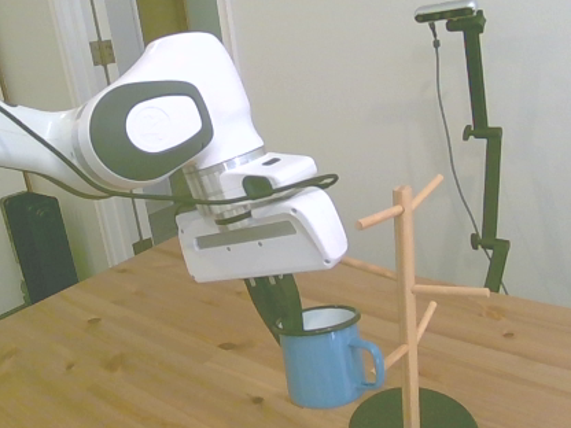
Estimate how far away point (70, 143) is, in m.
0.490
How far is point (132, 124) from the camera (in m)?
0.447
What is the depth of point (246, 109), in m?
0.533
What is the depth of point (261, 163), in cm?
52.2
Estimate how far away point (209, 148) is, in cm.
50.8
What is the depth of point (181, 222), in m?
0.599
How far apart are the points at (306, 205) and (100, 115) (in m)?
0.193
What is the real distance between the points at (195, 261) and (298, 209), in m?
0.172
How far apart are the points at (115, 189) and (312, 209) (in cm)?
18.3
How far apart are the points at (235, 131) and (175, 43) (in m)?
0.099
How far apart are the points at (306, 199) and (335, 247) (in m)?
0.052
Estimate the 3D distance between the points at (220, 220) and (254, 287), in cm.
8.4
